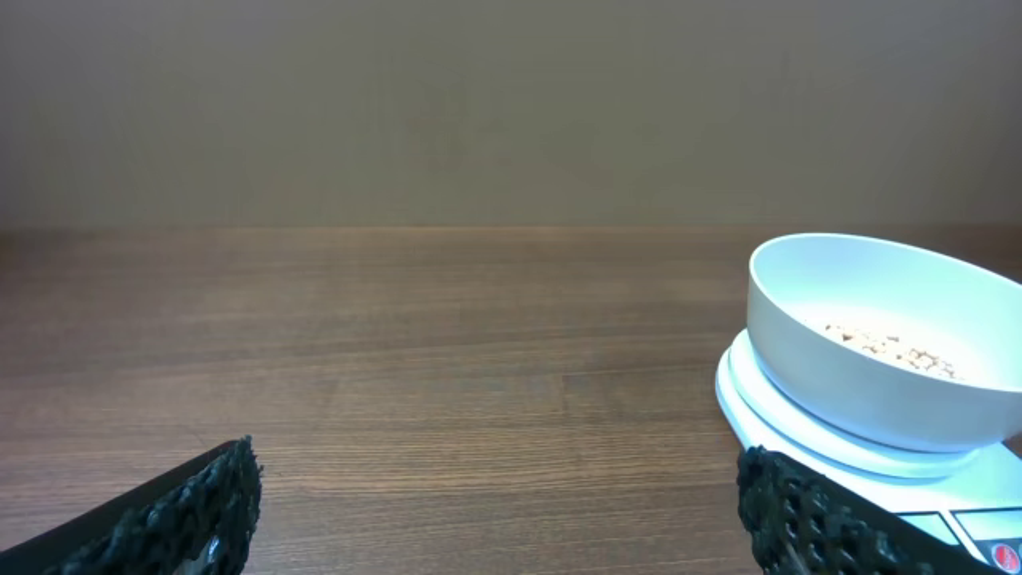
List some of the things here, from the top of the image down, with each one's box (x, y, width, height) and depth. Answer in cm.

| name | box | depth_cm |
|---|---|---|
| white bowl | [747, 233, 275, 219] | 33.0 |
| white kitchen scale | [717, 331, 305, 244] | 27.1 |

